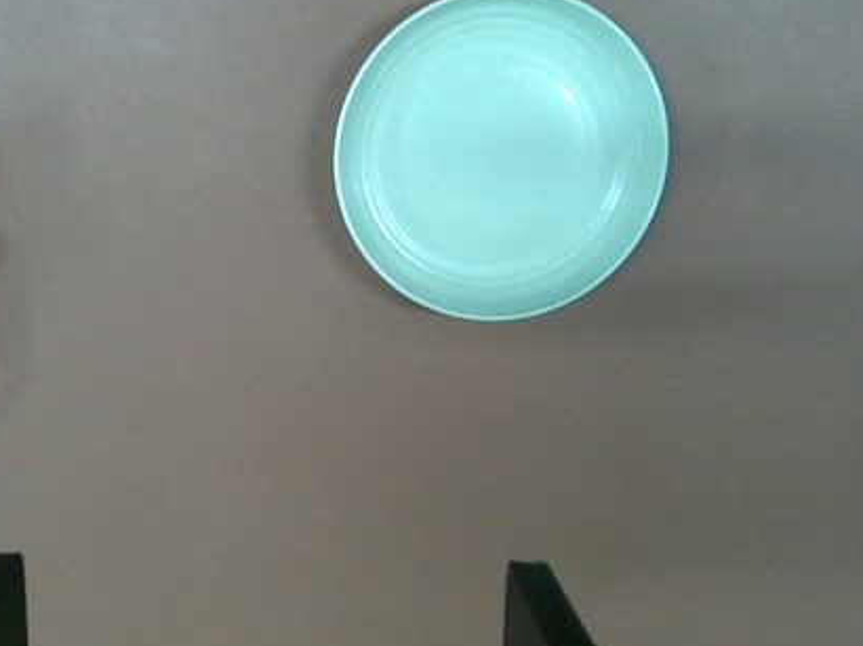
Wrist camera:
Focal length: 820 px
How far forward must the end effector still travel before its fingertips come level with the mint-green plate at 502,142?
Looks like 350 millimeters.
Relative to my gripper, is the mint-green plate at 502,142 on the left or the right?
Hmm, right.
